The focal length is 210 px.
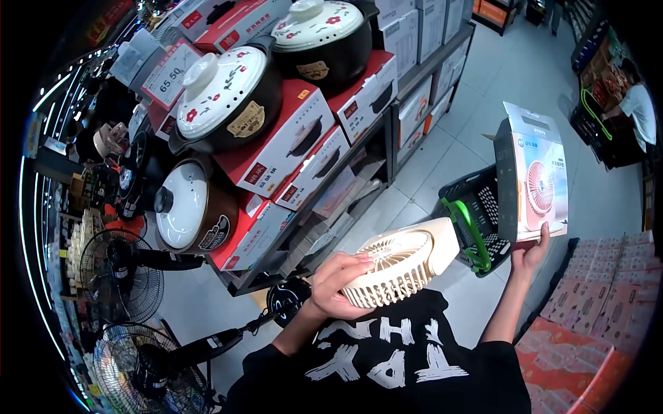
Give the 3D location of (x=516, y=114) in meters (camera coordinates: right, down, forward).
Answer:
(0.366, -0.201, 0.307)

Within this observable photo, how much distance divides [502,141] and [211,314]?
2.65m

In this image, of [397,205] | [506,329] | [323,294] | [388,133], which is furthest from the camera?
[397,205]

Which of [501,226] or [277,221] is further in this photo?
[277,221]

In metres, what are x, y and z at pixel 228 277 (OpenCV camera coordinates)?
(-0.386, 0.229, 0.607)

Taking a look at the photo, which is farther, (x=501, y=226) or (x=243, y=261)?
(x=243, y=261)

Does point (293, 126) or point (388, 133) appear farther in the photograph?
point (388, 133)

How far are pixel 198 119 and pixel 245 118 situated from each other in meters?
0.08

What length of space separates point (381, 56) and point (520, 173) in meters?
0.41

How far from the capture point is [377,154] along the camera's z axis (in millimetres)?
953

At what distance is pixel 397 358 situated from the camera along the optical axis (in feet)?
0.79

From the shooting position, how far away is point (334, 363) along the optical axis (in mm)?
219

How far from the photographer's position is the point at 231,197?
0.44m

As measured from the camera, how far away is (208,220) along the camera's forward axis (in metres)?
0.36

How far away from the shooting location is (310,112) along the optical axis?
0.37 m

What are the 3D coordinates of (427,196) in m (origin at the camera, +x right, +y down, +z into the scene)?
(0.577, -0.086, 1.398)

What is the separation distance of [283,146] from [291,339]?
0.36m

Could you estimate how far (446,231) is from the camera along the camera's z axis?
1.018ft

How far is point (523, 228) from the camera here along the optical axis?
0.31 meters

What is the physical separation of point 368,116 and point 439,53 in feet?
1.53

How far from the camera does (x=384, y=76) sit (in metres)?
0.46

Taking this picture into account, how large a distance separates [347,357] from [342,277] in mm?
115

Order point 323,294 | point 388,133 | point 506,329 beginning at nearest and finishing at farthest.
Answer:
point 323,294 < point 506,329 < point 388,133
